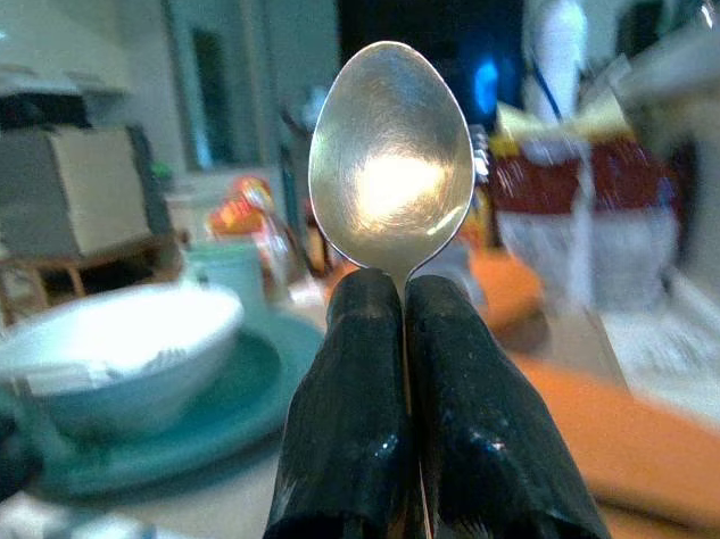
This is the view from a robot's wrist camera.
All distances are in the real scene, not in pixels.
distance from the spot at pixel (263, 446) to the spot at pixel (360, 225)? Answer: Roughly 184 mm
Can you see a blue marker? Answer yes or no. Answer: No
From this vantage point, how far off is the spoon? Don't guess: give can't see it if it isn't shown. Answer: Roughly 122 mm
